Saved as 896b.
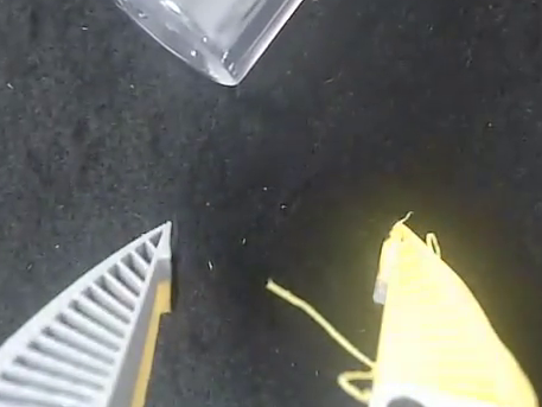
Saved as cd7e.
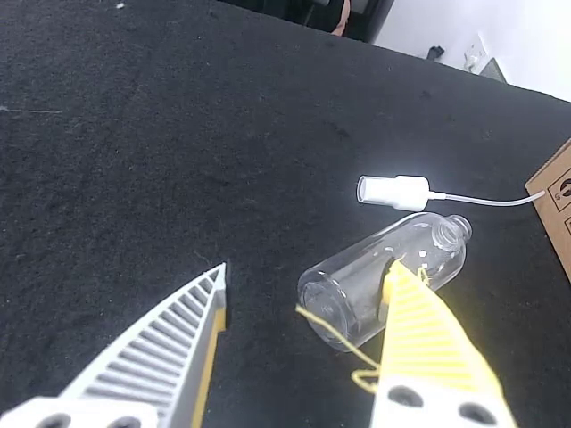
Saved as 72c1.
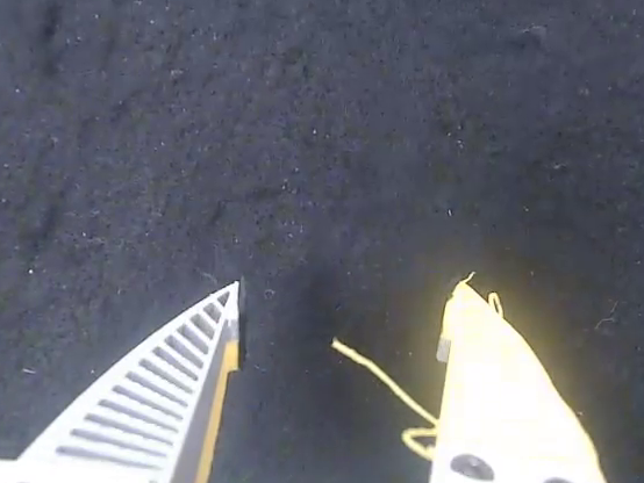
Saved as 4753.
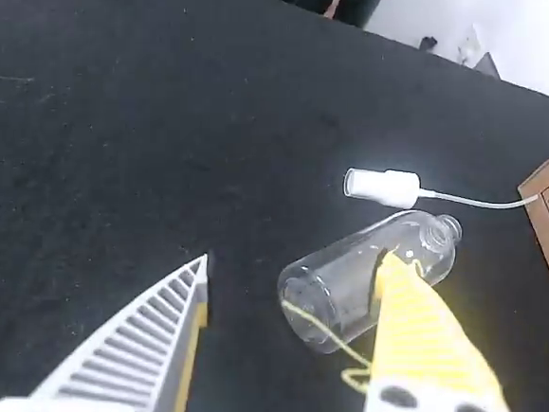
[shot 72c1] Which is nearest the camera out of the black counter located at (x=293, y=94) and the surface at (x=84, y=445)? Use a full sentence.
Looking at the black counter located at (x=293, y=94) and the surface at (x=84, y=445), the camera sits closer to the surface at (x=84, y=445).

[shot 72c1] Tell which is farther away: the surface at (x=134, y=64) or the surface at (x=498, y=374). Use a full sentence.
Of the two, the surface at (x=134, y=64) and the surface at (x=498, y=374), the farther is the surface at (x=134, y=64).

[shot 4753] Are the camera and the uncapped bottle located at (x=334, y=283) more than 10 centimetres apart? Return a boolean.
true

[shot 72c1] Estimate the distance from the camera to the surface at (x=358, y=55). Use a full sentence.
The distance from the camera to the surface at (x=358, y=55) is 16.8 centimetres.

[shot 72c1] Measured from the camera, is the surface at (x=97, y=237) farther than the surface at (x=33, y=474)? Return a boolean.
true

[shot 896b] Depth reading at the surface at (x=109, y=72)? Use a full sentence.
The estimated depth of the surface at (x=109, y=72) from the camera is 14.7 centimetres.

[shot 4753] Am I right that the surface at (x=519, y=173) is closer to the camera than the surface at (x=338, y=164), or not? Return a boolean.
false

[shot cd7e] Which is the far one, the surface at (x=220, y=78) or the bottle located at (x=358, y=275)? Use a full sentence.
Between the surface at (x=220, y=78) and the bottle located at (x=358, y=275), the object deeper in the scene is the surface at (x=220, y=78).

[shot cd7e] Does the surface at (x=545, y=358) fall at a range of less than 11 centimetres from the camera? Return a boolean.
false

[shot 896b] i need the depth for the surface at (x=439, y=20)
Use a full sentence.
In camera coordinates, the surface at (x=439, y=20) has a depth of 15.5 centimetres.

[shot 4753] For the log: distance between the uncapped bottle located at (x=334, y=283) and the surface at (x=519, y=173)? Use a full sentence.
The straight-line distance between the uncapped bottle located at (x=334, y=283) and the surface at (x=519, y=173) is 23.9 centimetres.

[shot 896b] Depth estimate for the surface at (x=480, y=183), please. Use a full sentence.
Measured from the camera, the surface at (x=480, y=183) is 15.5 centimetres away.

